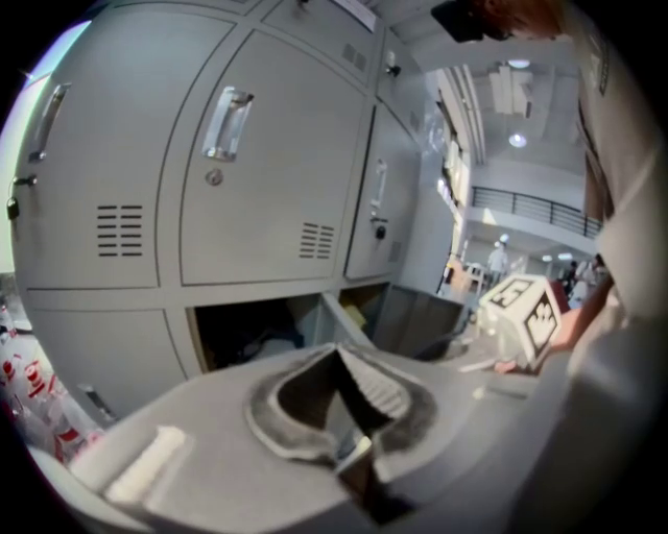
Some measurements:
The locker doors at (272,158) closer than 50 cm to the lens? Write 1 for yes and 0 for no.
1
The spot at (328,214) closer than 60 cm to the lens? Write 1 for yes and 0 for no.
1
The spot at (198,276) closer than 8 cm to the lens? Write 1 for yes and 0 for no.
0
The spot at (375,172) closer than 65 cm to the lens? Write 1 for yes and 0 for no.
1
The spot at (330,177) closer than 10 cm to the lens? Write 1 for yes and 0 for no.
0
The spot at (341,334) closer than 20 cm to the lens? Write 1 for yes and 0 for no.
0
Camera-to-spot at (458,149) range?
About 321.4 cm.
